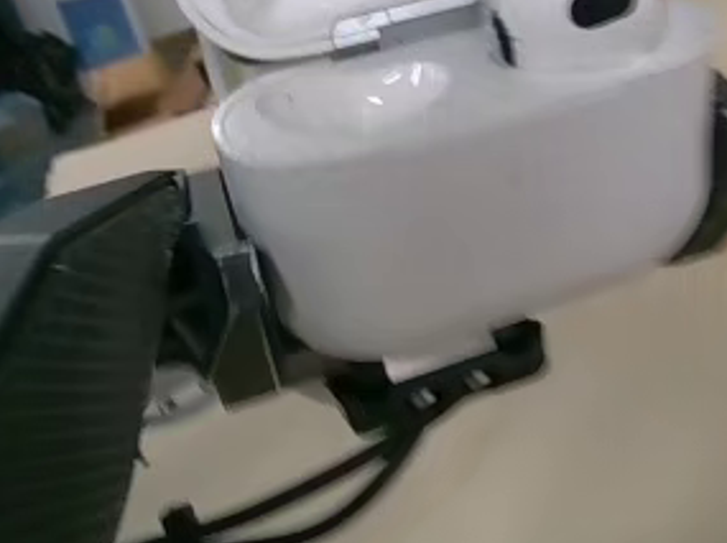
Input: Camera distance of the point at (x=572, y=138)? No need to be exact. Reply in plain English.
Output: 10 cm from the camera.
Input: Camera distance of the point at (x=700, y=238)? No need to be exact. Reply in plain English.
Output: 13 cm from the camera.
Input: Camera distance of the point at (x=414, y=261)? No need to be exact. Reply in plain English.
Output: 11 cm from the camera.
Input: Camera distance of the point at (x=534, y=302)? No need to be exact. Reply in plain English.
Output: 11 cm from the camera.
